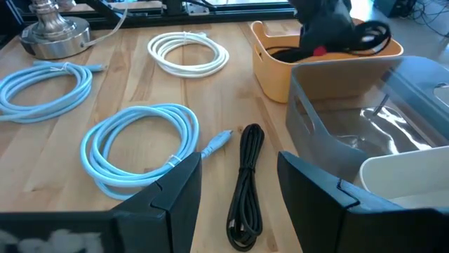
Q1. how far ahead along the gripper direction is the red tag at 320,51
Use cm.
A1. 22 centimetres

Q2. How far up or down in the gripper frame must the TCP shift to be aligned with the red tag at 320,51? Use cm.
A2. 4 centimetres up

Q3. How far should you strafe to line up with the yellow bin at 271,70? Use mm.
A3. 57 millimetres right

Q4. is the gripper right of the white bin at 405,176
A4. no

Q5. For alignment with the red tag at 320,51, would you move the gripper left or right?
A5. right

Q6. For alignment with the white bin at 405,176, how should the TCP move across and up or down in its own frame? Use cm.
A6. 16 centimetres right; 6 centimetres down

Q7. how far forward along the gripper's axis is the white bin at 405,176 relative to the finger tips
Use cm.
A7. 9 centimetres

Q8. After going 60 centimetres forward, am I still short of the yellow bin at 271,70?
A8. no

